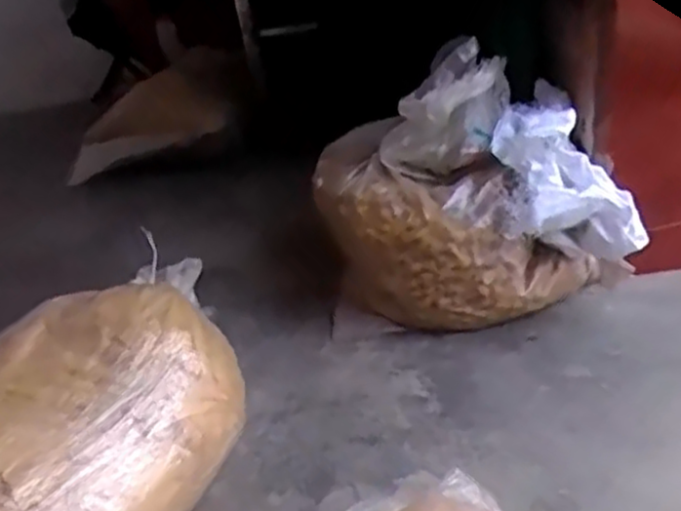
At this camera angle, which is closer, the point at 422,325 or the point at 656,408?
the point at 656,408

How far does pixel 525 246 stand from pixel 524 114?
215 millimetres

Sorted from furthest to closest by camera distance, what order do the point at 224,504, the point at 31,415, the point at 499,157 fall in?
1. the point at 499,157
2. the point at 224,504
3. the point at 31,415

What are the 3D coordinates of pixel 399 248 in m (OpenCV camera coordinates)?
(0.094, -0.012, 1.156)

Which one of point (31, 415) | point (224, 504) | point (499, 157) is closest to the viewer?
point (31, 415)

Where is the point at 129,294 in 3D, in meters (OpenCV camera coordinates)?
(-0.302, 0.055, 1.043)

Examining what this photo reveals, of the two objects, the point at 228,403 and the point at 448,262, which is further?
the point at 448,262

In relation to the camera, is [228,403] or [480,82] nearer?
[228,403]

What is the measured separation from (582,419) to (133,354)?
0.621 meters

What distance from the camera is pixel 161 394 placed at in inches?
36.61

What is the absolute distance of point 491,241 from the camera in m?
1.169

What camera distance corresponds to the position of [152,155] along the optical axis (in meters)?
2.007

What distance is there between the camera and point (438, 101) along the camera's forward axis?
1.153m

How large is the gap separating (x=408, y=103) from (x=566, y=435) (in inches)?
22.24

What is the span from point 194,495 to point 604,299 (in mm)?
760

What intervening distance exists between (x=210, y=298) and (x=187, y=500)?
0.513 metres

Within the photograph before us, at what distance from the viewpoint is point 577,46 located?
3.890 ft

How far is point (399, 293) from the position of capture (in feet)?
3.863

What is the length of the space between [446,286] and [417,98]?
30.8 cm

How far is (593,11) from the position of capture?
1130 millimetres

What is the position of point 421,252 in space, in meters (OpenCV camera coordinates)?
(0.129, -0.005, 1.155)

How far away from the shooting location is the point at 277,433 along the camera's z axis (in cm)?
109.3

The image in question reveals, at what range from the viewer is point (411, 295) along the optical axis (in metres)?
1.230
